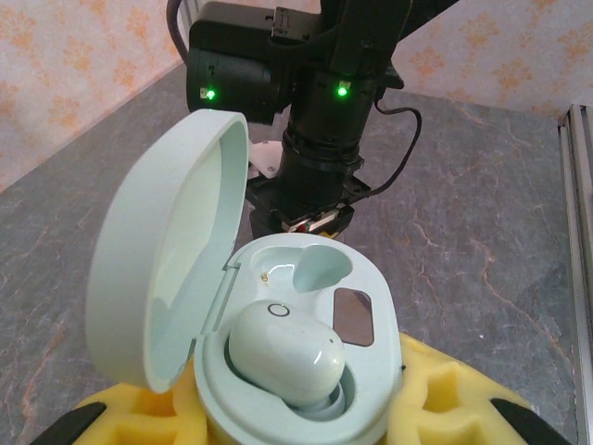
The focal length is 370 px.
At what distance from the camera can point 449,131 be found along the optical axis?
0.562 meters

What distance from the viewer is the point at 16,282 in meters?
0.400

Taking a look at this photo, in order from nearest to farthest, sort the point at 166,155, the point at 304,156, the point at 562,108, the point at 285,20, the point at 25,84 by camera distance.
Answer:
the point at 166,155, the point at 285,20, the point at 304,156, the point at 25,84, the point at 562,108

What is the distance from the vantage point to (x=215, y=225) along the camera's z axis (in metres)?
0.096

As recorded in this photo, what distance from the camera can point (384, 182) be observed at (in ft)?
1.603

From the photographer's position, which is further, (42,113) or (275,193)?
(42,113)

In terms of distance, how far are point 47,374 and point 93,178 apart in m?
0.282

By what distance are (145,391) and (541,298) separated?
0.408 m

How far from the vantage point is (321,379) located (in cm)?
5.9

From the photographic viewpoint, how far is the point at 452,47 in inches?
24.15

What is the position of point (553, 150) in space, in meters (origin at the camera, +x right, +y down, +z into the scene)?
(0.377, -0.105, 0.520)

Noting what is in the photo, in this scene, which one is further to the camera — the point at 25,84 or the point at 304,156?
the point at 25,84

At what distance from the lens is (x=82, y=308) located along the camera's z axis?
375 mm

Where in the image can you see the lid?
(168, 269)

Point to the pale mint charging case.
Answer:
(371, 372)

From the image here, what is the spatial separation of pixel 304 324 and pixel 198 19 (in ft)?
0.689

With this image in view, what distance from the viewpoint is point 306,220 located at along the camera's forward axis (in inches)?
11.23

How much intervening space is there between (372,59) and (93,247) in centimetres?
38.1

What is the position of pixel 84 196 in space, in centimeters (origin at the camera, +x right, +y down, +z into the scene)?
(-28.2, -3.7, 49.3)
